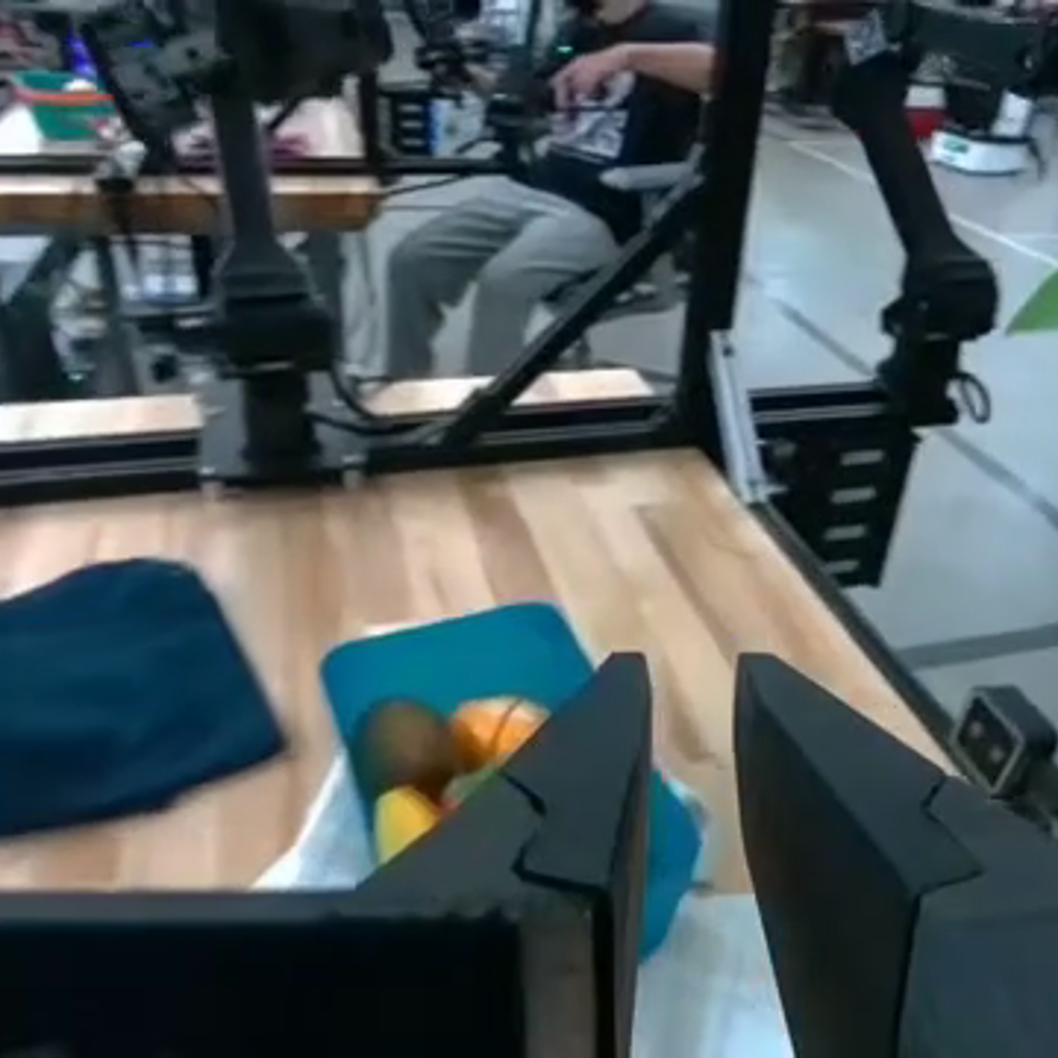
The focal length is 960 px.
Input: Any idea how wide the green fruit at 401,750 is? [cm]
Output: roughly 5.0cm
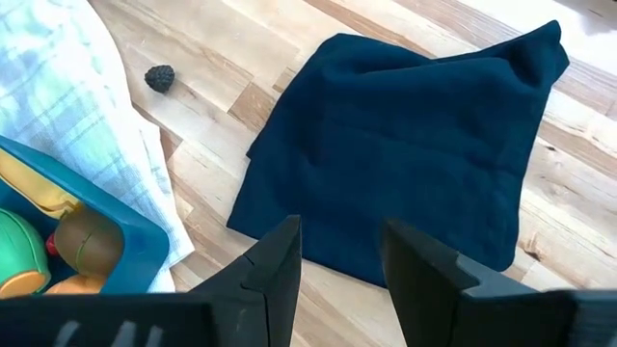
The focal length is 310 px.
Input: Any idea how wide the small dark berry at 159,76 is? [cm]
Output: roughly 2.8cm
